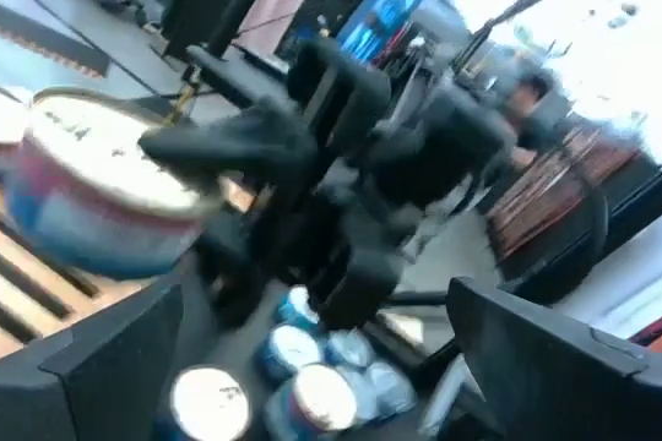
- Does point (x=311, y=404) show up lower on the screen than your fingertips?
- yes
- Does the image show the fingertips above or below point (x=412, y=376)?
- above
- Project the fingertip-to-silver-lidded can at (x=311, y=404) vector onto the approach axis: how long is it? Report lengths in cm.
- 26.0 centimetres
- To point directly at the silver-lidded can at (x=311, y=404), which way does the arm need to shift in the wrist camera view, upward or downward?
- down
